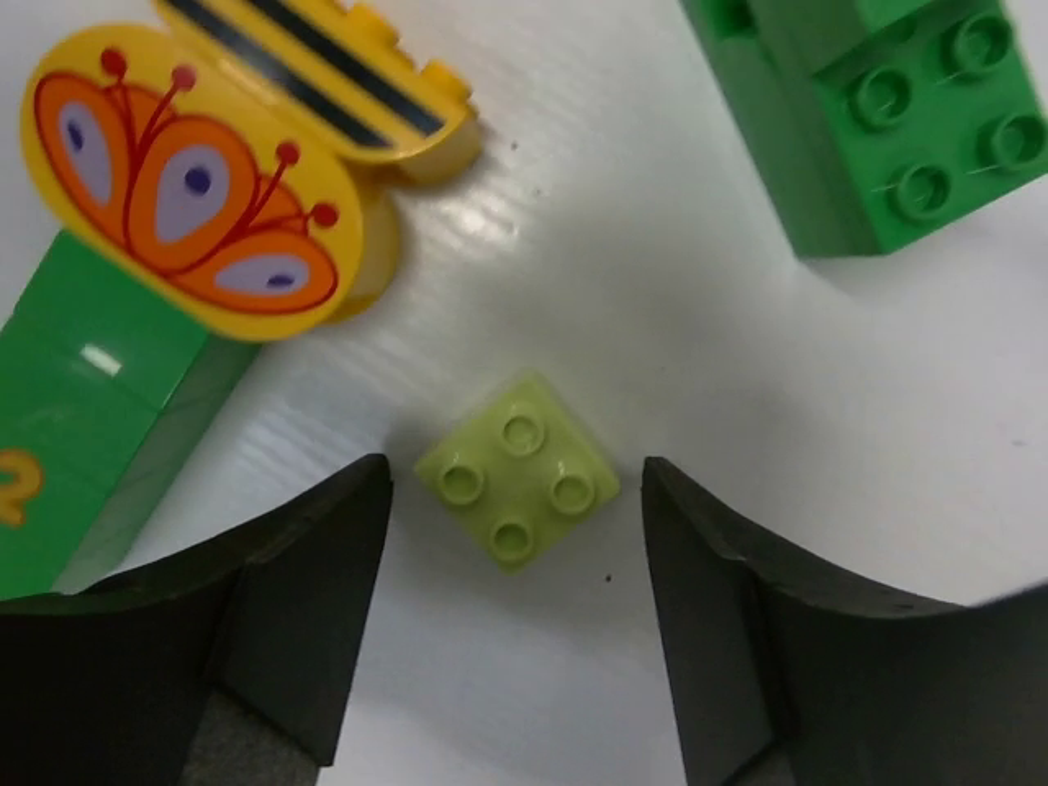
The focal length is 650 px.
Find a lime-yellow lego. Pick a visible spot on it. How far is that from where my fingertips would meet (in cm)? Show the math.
Where the fingertips would meet: at (513, 471), depth ≈ 14.9 cm
Lime-yellow lego: at (521, 474), depth ≈ 13.3 cm
Ahead = object depth - fingertip depth = 13.3 - 14.9 = -1.6 cm
Right of the fingertips ≈ 0.2 cm
Down from the fingertips ≈ -0.1 cm
Total distance = sqrt(ahead^2 + right^2 + down^2) = sqrt((-1.6)^2 + 0.2^2 + (-0.1)^2) = 1.6 cm
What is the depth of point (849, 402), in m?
0.149
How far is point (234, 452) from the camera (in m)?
0.150
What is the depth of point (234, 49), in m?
0.106
